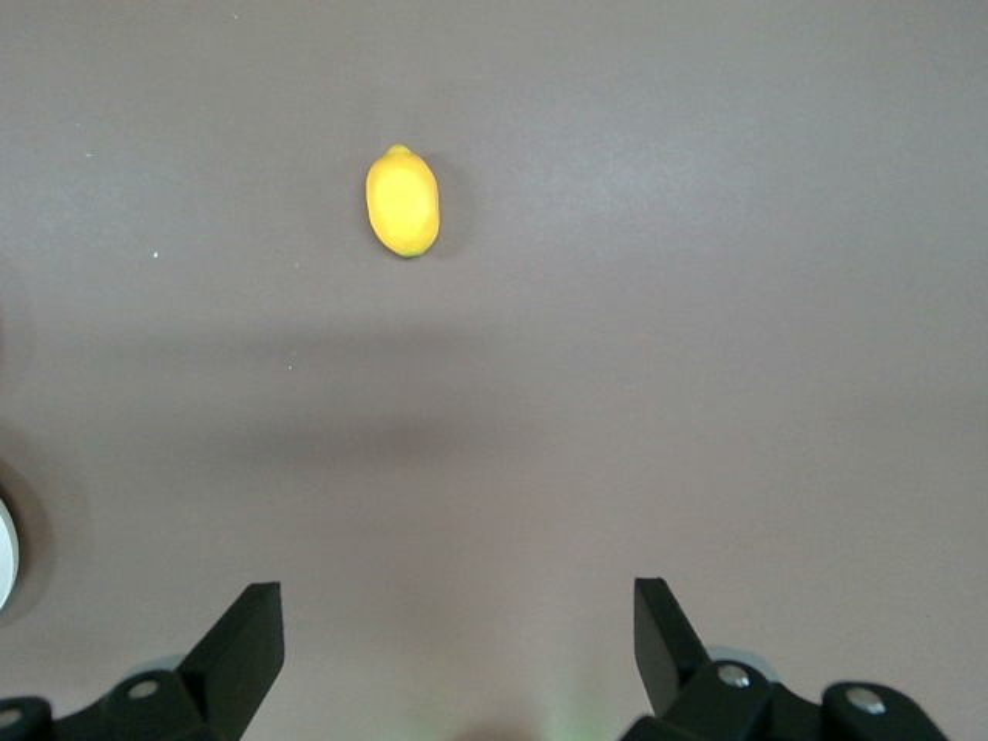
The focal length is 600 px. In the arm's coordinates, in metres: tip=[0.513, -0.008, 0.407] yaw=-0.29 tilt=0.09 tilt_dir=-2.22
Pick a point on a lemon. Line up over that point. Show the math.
Lemon: at (403, 189)
Spot straight below the gripper: (495, 351)
Offset right in the picture ≈ -0.070 m
Offset up in the picture ≈ 0.142 m
Picture right, in the arm's axes = (cos(yaw), sin(yaw)) = (cos(-0.29), sin(-0.29)) = (0.958, -0.286)
Picture up, in the arm's axes = (-sin(yaw), cos(yaw)) = (0.286, 0.958)
Move = offset right * picture right + offset up * picture up = -0.070 * (0.958, -0.286) + 0.142 * (0.286, 0.958) = (-0.026, 0.156) m
Goal = tip + move = (0.513, -0.008) + (-0.026, 0.156) = (0.487, 0.148) m
Length of the move = sqrt((-0.026)^2 + 0.156^2) = 0.158 m
Lined up before moving (within 0.02 m)? 0.158 >= 0.02, so no
